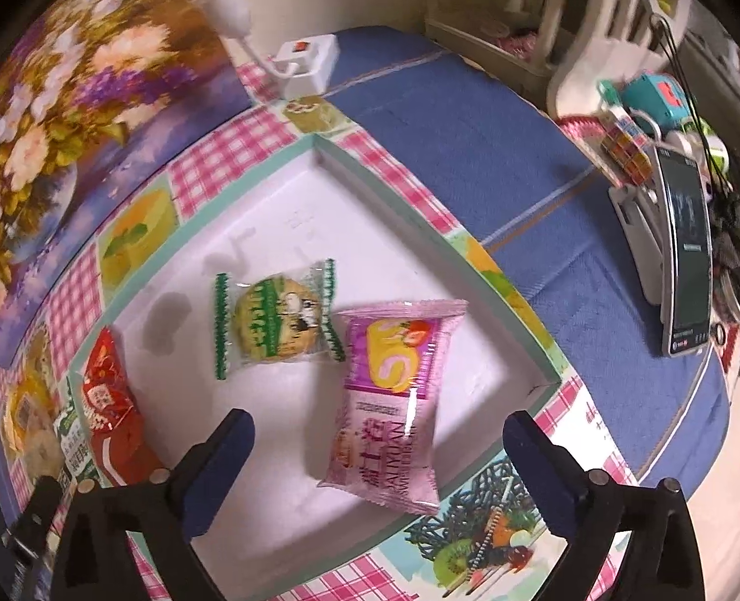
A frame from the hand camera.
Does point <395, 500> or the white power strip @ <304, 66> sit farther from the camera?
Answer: the white power strip @ <304, 66>
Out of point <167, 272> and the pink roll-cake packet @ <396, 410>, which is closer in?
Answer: the pink roll-cake packet @ <396, 410>
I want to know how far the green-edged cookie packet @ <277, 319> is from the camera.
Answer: roughly 16.0 centimeters
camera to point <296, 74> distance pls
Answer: roughly 23.4 centimeters
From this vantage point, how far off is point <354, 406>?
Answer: roughly 13.1 centimeters
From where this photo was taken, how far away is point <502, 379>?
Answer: roughly 16.0 centimeters
